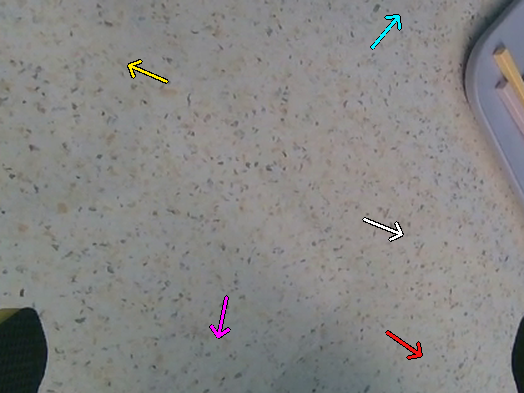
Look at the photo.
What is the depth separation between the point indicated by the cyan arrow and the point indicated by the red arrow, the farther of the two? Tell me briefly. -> Around 6.1 centimeters deeper.
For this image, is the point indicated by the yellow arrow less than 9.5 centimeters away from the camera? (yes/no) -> no
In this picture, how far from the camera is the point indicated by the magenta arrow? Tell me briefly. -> Roughly 26.1 centimeters.
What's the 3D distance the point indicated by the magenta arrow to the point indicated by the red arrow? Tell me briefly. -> About 15.2 centimeters apart.
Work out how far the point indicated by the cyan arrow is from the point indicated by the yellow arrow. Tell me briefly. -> Close to 15.7 centimeters.
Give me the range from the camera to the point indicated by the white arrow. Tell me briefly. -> Roughly 30.5 centimeters.
